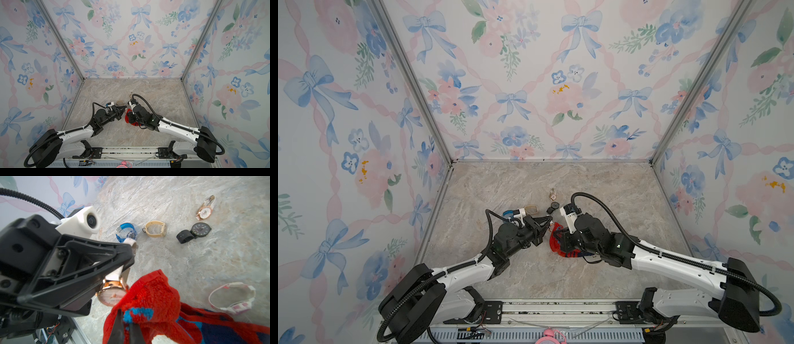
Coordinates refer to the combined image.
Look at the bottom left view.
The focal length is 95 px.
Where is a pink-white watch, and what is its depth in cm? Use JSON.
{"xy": [231, 297], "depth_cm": 18.7}
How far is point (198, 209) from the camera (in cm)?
27.5
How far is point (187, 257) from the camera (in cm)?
24.4
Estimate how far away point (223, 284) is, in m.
0.198
